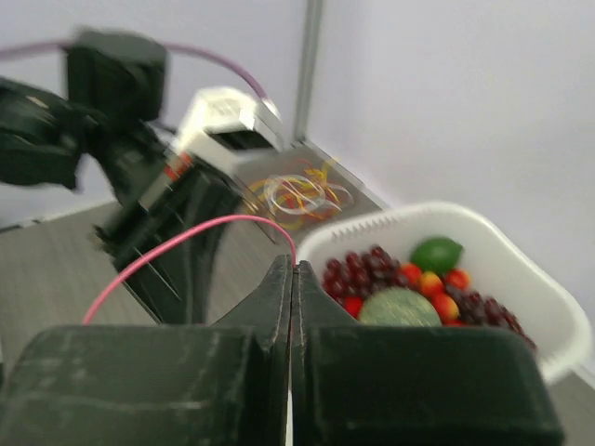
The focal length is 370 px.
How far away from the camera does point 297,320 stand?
0.278ft

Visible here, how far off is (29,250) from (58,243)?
0.144 ft

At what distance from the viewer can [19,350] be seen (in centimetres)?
50.3

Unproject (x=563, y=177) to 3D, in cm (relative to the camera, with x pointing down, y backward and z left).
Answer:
(-6.6, -52.1, -38.3)

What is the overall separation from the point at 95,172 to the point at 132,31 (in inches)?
11.25

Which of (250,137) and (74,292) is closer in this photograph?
(250,137)

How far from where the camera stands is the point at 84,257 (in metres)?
0.63

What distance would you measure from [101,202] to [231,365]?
810 millimetres

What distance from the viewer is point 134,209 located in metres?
0.25

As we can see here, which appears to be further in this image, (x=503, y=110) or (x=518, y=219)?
(x=518, y=219)

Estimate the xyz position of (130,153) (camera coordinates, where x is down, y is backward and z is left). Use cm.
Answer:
(-5.4, -28.2, 13.1)

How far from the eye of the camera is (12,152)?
10.05 inches

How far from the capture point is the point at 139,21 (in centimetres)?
63.4

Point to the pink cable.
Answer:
[186, 234]

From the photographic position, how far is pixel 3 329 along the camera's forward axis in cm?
52.2

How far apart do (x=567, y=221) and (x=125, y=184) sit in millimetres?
593

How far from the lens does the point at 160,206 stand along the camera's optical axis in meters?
0.25

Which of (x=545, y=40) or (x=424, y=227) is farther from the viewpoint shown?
(x=424, y=227)
